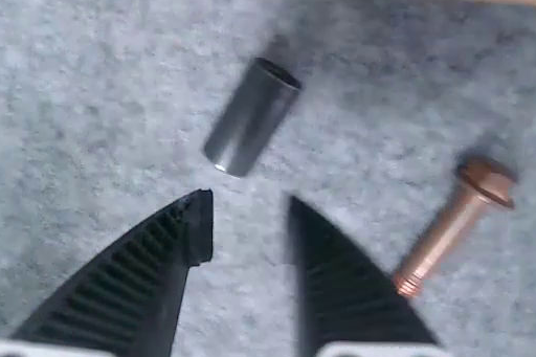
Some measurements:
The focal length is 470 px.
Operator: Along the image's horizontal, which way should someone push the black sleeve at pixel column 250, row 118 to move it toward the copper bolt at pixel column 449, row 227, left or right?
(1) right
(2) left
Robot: 1
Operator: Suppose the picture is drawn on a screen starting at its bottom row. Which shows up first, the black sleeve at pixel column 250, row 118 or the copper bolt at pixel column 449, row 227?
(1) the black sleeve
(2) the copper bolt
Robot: 2
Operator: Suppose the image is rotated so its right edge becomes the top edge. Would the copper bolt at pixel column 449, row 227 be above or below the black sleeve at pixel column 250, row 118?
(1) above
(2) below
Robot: 1
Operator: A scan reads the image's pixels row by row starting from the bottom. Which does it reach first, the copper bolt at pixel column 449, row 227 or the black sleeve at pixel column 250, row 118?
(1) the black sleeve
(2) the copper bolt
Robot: 2
